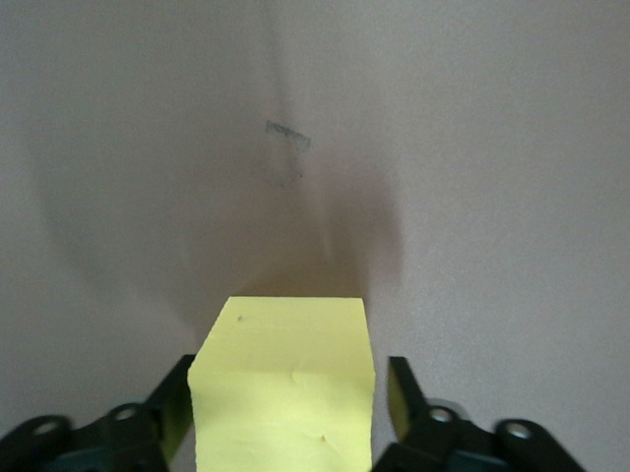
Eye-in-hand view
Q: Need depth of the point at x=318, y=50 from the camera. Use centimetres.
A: 15.0 cm
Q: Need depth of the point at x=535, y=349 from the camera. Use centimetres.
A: 18.1 cm
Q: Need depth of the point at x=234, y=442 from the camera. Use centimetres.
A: 11.9 cm
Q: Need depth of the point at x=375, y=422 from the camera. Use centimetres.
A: 19.4 cm
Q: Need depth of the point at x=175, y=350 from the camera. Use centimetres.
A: 18.7 cm
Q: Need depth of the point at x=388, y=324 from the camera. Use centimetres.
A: 18.0 cm
